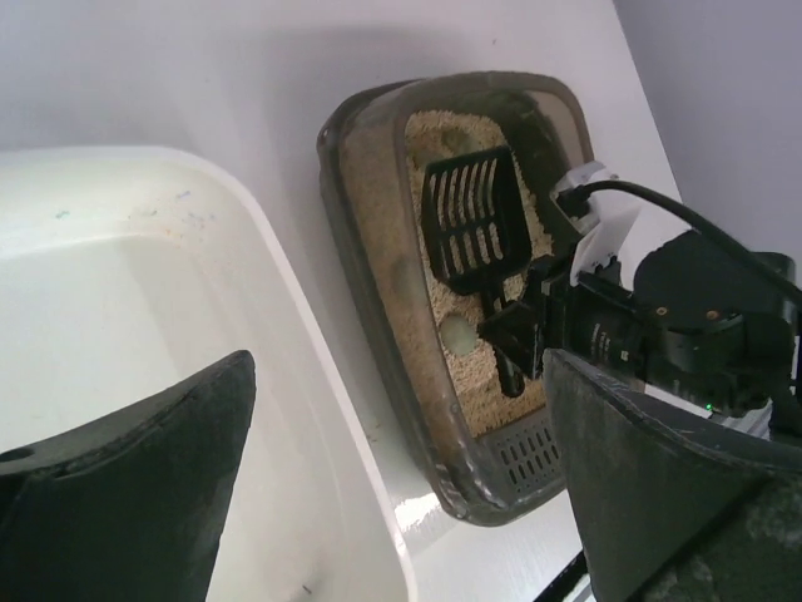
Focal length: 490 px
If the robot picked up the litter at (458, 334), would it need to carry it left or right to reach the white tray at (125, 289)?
Left

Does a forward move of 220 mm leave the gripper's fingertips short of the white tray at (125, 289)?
No

